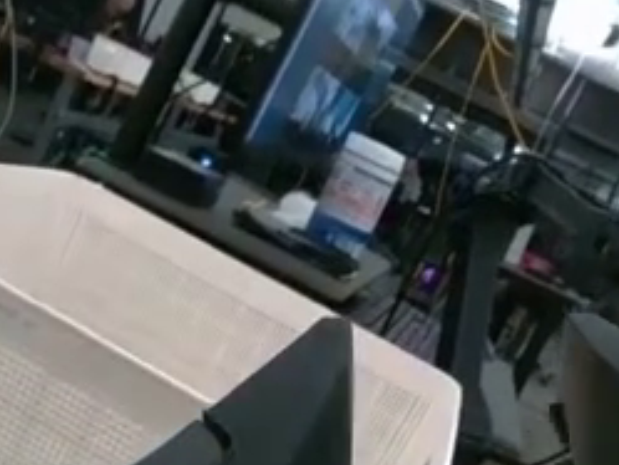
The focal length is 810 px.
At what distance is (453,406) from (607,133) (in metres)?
4.929

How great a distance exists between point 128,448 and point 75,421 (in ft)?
0.089

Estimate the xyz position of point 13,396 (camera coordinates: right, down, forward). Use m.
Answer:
(-0.133, 0.074, 0.380)

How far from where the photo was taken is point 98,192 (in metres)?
0.681

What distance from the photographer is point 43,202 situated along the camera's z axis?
25.54 inches

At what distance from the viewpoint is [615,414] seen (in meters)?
0.084

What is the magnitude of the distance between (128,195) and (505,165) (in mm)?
613

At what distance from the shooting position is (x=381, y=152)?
1372mm

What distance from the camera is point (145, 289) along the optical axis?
0.665 m

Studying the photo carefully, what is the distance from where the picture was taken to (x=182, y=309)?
659mm

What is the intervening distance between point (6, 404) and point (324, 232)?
102.3 centimetres

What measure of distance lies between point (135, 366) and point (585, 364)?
0.293 metres

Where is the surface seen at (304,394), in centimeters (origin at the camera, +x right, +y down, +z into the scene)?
(0.0, 1.6, 8.1)

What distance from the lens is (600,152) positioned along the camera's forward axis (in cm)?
507.9

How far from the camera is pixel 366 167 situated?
1.376 meters

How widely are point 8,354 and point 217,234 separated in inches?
32.78

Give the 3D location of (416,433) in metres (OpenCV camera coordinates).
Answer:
(0.080, 0.149, 0.598)

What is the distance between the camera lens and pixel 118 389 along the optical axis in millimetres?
366

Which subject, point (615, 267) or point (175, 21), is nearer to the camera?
point (615, 267)

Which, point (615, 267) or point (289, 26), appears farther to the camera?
point (289, 26)
